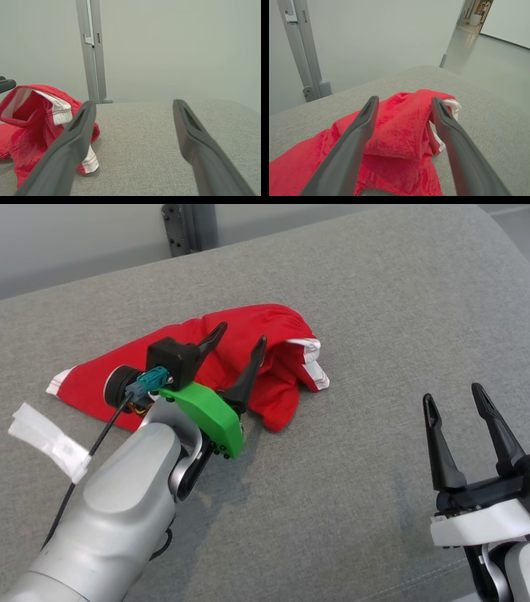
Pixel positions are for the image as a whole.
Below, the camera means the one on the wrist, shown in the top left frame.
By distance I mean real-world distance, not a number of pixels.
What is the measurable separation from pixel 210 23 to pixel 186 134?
2.361 feet

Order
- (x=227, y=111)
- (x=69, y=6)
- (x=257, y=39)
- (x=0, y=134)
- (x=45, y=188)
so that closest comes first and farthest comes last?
(x=45, y=188), (x=0, y=134), (x=227, y=111), (x=69, y=6), (x=257, y=39)

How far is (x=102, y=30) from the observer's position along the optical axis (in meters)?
0.69

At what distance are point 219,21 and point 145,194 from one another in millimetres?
665

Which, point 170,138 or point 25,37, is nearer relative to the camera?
point 170,138

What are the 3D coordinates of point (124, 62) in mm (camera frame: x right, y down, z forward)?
(-24, -138, 741)

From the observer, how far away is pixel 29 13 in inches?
25.17

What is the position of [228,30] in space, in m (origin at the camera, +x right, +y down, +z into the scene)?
(0.362, -0.250, 0.699)

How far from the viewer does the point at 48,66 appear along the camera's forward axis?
72.3 centimetres

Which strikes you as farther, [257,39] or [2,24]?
[257,39]

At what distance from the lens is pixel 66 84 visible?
759 millimetres

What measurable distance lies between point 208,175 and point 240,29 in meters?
0.79

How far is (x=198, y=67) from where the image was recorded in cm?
75.9

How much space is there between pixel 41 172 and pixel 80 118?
0.108 ft

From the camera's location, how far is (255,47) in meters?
0.73

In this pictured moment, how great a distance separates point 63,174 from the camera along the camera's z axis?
0.232 ft

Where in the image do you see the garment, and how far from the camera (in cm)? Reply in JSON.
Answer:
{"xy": [34, 134], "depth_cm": 27.1}

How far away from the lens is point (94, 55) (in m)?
0.73
